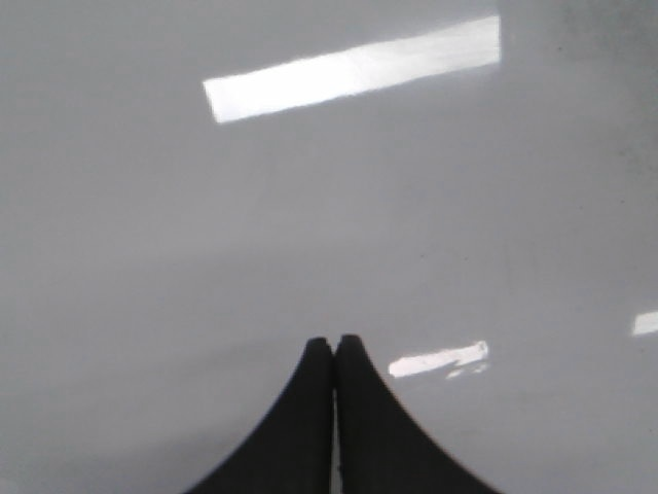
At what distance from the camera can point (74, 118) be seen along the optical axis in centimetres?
18.7

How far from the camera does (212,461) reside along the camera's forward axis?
0.548 ft

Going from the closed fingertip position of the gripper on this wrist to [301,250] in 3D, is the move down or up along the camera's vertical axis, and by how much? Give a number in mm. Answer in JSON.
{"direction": "up", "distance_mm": 27}

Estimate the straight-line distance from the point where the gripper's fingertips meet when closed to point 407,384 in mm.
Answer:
58

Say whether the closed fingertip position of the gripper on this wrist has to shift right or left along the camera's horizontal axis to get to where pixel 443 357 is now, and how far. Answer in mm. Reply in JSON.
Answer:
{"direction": "right", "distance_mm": 36}

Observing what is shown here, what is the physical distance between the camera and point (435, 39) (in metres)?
0.18

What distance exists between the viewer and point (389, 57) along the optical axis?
0.18 metres

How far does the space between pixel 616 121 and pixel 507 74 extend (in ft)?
0.14

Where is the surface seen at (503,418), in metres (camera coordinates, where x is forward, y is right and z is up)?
(0.164, 0.055, -0.059)

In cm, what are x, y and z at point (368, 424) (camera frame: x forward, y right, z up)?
(7.7, 0.5, -2.9)

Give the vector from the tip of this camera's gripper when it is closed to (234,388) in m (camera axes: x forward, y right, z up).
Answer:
(0.054, -0.034, -0.020)

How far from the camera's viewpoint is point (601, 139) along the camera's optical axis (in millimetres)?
178

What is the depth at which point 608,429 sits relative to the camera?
16.1 centimetres

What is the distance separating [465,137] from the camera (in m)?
0.18

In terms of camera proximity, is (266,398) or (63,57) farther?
(63,57)

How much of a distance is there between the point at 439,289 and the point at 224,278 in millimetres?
74

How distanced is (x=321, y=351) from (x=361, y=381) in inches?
0.60

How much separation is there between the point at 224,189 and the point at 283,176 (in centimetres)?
2.2

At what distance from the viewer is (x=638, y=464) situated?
159 mm

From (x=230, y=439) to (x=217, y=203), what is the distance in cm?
8.1

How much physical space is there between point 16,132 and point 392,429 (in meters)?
0.18

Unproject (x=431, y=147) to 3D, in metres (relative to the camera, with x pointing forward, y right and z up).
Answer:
(0.179, 0.035, 0.032)

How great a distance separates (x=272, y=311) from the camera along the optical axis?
17.4 centimetres
